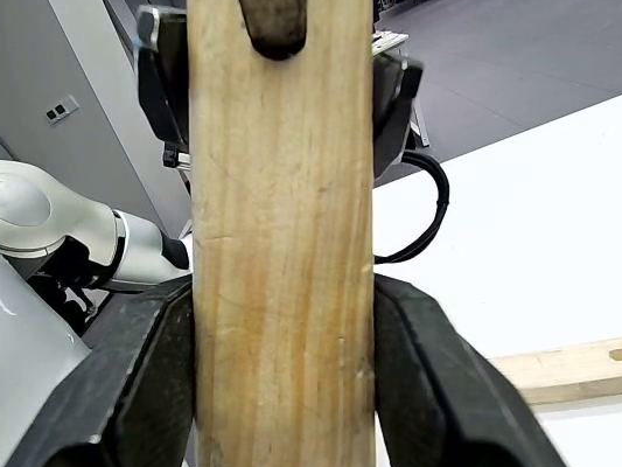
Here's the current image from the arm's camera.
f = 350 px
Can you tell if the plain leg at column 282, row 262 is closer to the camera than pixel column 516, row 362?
yes
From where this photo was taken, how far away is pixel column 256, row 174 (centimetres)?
7.6
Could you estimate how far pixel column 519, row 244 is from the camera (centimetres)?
41.6
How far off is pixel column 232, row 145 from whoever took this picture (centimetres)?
7.7
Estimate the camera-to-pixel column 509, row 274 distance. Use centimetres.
38.6
